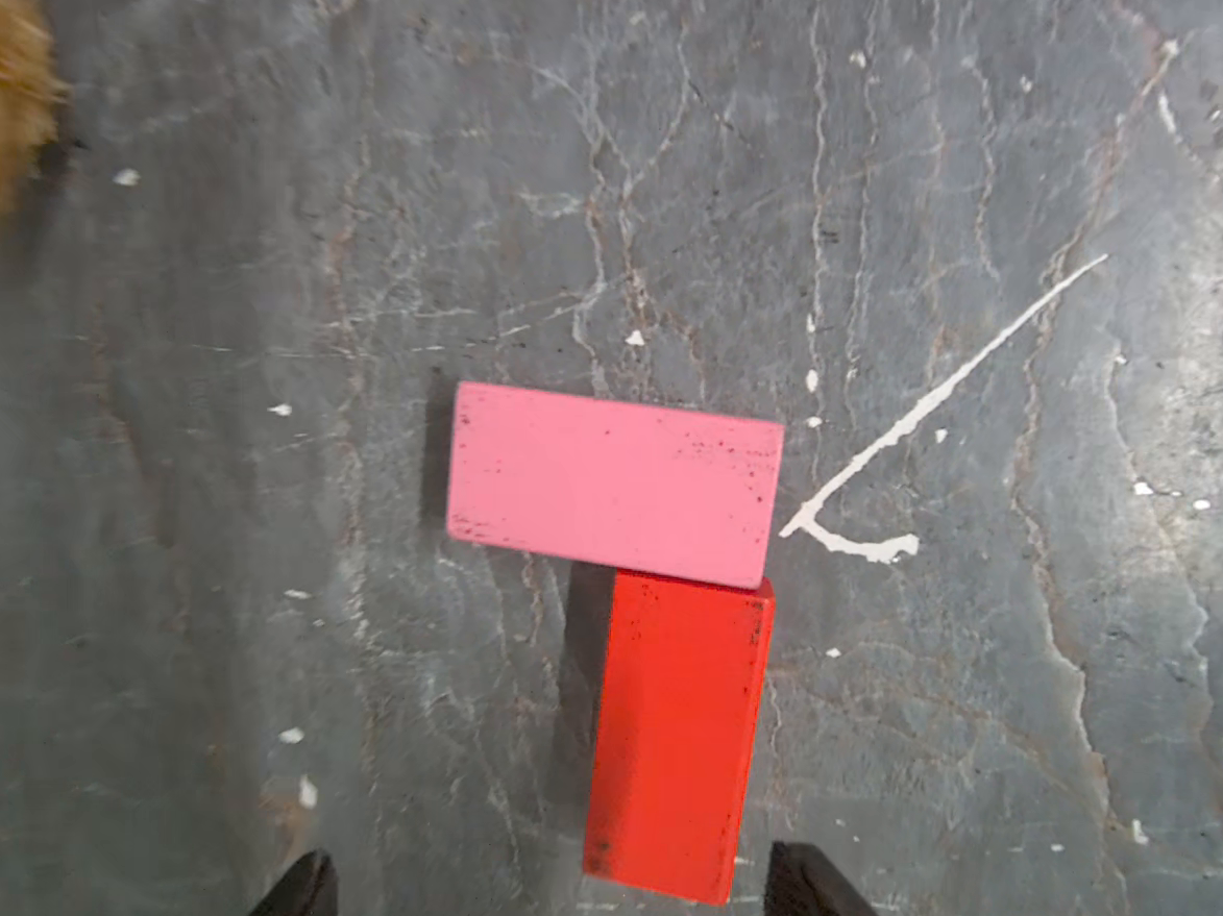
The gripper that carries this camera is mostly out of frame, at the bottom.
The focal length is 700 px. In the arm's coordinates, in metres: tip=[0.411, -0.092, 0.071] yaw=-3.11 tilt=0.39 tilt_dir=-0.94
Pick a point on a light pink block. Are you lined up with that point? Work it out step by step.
Light pink block: at (613, 481)
Spot straight below the gripper: (607, 749)
Gap right in the image ≈ 0.001 m
Gap up in the image ≈ 0.049 m
Image right, in the arm's axes = (cos(yaw), sin(yaw)) = (cos(-3.11), sin(-3.11)) = (-1.000, -0.032)
Image up, in the arm's axes = (-sin(yaw), cos(yaw)) = (0.032, -1.000)
Move = gap right × image right + gap up × image up = 0.001 × (-1.000, -0.032) + 0.049 × (0.032, -1.000) = (0.001, -0.049) m
Target = tip + move = (0.411, -0.092) + (0.001, -0.049) = (0.412, -0.141) m
Length of the move = √(0.001² + (-0.049)²) = 0.049 m
Lined up (within 0.02 m)? 0.049 ≥ 0.02, so no
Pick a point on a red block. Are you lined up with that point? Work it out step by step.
Red block: at (681, 738)
Spot straight below the gripper: (607, 749)
Gap right in the image ≈ 0.014 m
Gap up in the image ≈ 0.003 m
Image right, in the arm's axes = (cos(yaw), sin(yaw)) = (cos(-3.11), sin(-3.11)) = (-1.000, -0.032)
Image up, in the arm's axes = (-sin(yaw), cos(yaw)) = (0.032, -1.000)
Move = gap right × image right + gap up × image up = 0.014 × (-1.000, -0.032) + 0.003 × (0.032, -1.000) = (-0.014, -0.003) m
Target = tip + move = (0.411, -0.092) + (-0.014, -0.003) = (0.397, -0.095) m
Length of the move = √((-0.014)² + (-0.003)²) = 0.014 m
Lined up (within 0.02 m)? 0.014 < 0.02, so yes
